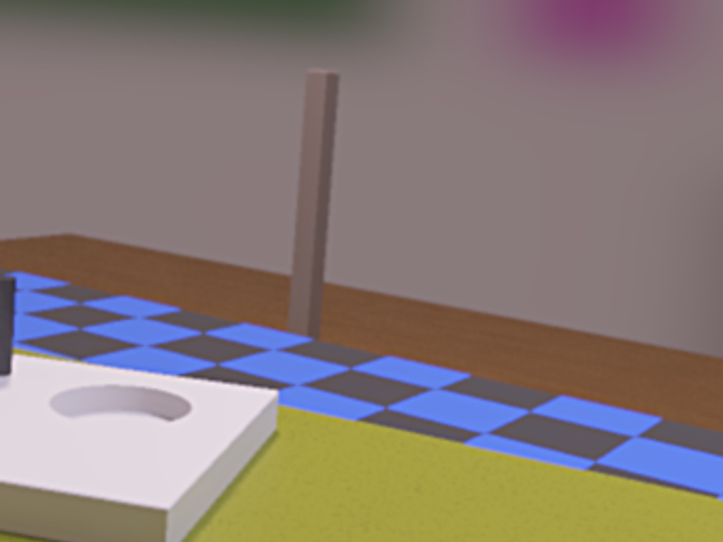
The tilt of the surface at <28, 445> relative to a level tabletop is 0 degrees.
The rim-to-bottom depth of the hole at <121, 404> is 1.0 cm.
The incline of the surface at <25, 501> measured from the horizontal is 90 degrees.
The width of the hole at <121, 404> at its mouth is 5.2 cm.
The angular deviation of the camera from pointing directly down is 81 degrees.
